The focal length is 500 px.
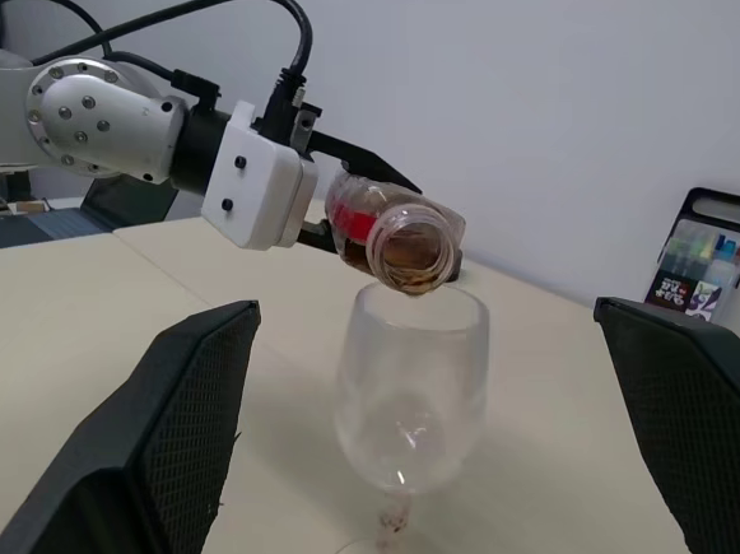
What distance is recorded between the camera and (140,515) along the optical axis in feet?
0.195

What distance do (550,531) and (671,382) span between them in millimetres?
286

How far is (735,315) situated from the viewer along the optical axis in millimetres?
541

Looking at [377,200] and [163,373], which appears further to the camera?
[377,200]

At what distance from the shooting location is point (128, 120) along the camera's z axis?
0.768 feet

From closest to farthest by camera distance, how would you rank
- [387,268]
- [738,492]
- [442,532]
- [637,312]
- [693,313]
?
[738,492] < [637,312] < [387,268] < [442,532] < [693,313]

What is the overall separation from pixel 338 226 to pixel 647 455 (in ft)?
0.593

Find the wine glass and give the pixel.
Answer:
(410, 389)

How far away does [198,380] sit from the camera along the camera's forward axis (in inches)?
2.83

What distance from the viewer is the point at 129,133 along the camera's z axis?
23.6cm

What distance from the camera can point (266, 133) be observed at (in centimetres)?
22.3

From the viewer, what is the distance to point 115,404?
2.52 inches

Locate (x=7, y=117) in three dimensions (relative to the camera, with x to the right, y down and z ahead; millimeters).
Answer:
(-165, -72, 225)

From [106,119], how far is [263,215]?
0.320 ft

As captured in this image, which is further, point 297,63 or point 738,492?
point 297,63

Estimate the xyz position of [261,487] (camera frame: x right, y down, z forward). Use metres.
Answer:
(-0.070, 0.136, 0.323)

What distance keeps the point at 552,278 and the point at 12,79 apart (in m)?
0.608

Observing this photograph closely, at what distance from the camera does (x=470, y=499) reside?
0.326m

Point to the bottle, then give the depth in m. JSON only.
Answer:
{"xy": [392, 229], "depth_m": 0.212}
